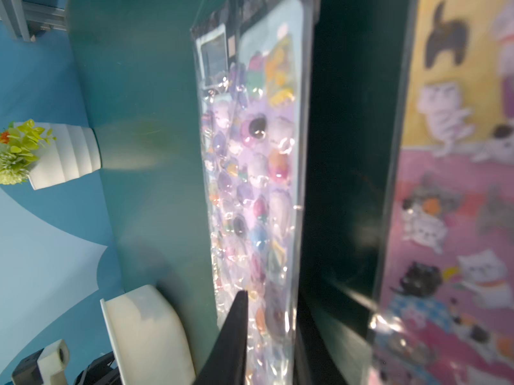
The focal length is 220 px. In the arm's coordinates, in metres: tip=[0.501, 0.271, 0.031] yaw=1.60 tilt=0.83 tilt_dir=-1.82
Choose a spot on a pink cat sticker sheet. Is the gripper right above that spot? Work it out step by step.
Pink cat sticker sheet: pixel (470, 320)
Where the gripper would land: (269, 310)
Gap right in the picture ≈ 0.057 m
Gap up in the picture ≈ 0.029 m, after correcting for the viewing angle (in raw pixels, the point is below the landing spot)
Picture right, in the arm's axes = (cos(yaw), sin(yaw)) = (cos(1.60), sin(1.60)) = (-0.029, 1.000)
Picture up, in the arm's axes = (-sin(yaw), cos(yaw)) = (-1.000, -0.029)
Move = gap right · picture right + gap up · picture up = 0.057 · (-0.029, 1.000) + 0.029 · (-1.000, -0.029) = (-0.031, 0.056) m
Target = tip + move = (0.501, 0.271) + (-0.031, 0.056) = (0.470, 0.327) m
Length of the move = √((-0.031)² + 0.056²) = 0.064 m
Lined up (within 0.02 m)? 0.064 ≥ 0.02, so no
